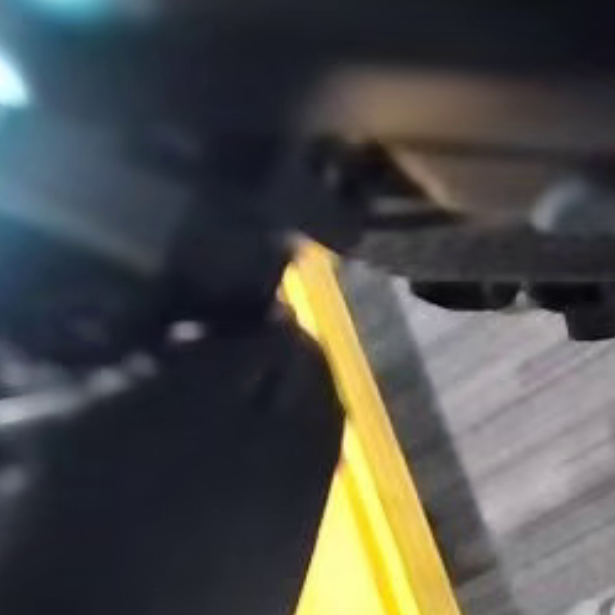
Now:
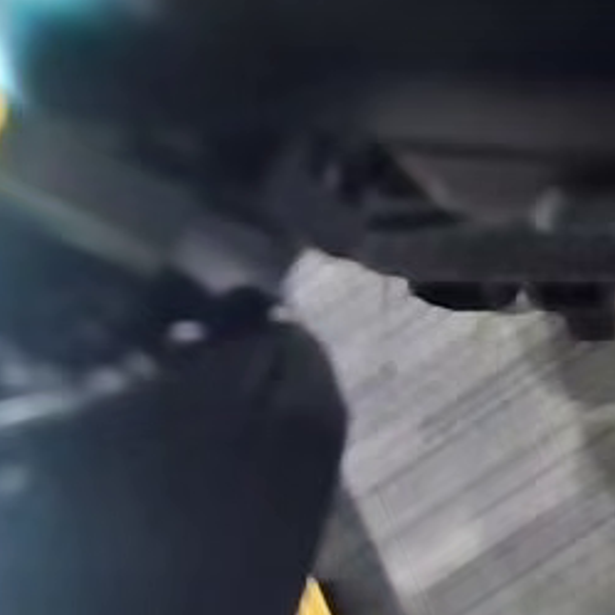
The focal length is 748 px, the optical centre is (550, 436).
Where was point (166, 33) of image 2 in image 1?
on the gripper
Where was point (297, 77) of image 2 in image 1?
on the gripper
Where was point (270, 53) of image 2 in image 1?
on the gripper
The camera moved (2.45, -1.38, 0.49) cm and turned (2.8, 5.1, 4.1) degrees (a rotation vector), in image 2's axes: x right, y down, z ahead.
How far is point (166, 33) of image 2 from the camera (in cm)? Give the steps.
Same point in image 1: it moves with the camera, so can't triangulate
Depth ≈ 3.9 cm
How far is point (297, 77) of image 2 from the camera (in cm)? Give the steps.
Same point in image 1: it moves with the camera, so can't triangulate
Depth ≈ 4.2 cm
